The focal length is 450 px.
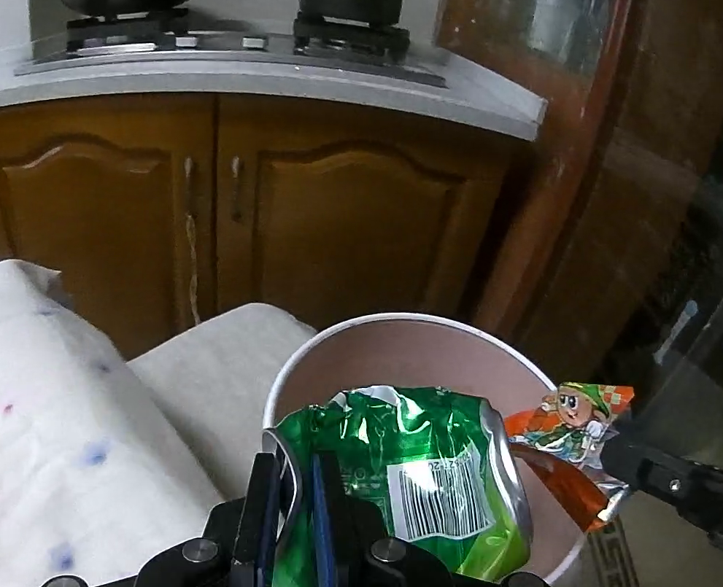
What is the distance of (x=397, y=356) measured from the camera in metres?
0.325

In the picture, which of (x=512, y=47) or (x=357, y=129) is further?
(x=512, y=47)

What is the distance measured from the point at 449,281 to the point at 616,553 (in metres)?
0.831

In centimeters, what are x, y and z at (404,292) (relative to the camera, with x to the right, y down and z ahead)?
(7.8, -0.2, 81.1)

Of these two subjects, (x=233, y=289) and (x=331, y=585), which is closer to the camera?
(x=331, y=585)

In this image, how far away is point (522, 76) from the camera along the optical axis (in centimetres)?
75.2

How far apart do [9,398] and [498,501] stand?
10.46 inches

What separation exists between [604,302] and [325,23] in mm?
698

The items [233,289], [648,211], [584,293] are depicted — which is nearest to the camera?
[648,211]

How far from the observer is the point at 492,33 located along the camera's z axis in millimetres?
853

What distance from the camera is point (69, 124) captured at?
0.528 m

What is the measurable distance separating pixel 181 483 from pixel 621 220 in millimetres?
674

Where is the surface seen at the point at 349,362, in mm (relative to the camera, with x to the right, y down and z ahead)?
(-8, 47, 306)

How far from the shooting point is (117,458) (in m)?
0.197

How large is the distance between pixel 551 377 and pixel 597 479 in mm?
723

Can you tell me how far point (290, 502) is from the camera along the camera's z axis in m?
0.103

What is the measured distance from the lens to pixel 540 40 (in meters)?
0.696

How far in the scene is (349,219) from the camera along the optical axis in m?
0.708

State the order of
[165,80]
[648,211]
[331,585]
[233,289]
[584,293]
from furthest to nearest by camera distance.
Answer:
[233,289], [584,293], [648,211], [165,80], [331,585]

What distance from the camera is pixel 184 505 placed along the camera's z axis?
7.54 inches

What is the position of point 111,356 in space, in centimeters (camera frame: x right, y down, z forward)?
(-17.2, 4.0, 27.5)

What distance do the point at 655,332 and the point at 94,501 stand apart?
114.3cm

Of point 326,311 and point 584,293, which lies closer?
point 584,293
